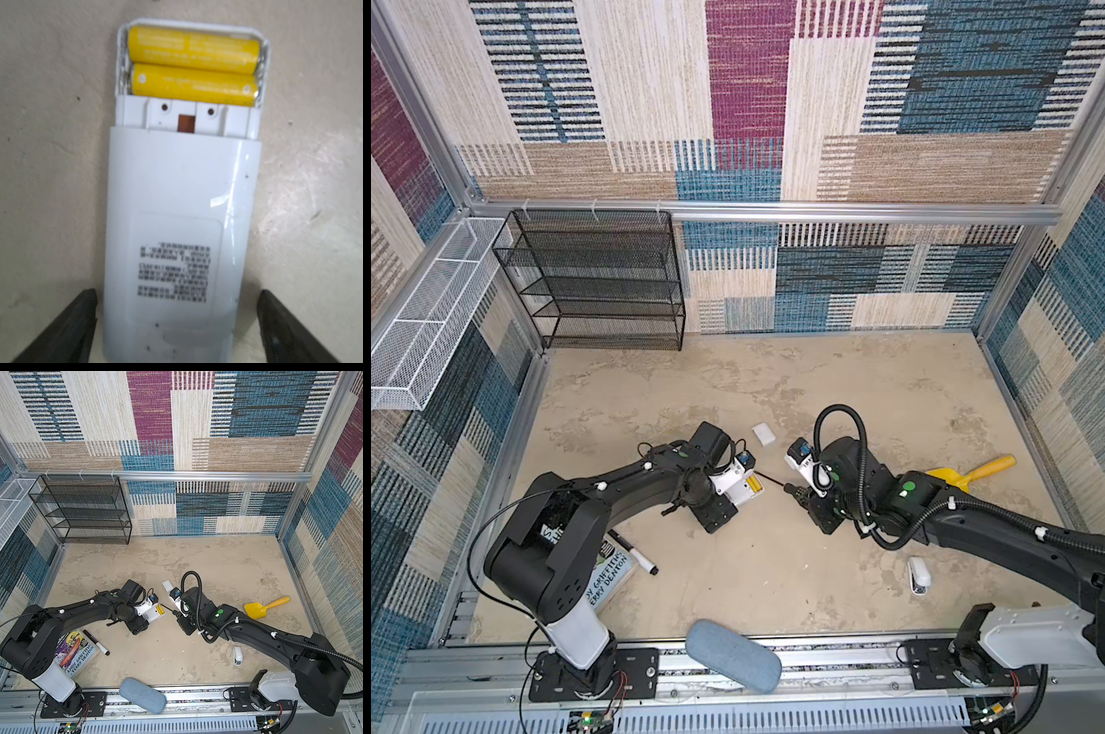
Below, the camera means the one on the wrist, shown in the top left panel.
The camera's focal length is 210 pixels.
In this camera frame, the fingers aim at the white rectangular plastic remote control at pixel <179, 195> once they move up.
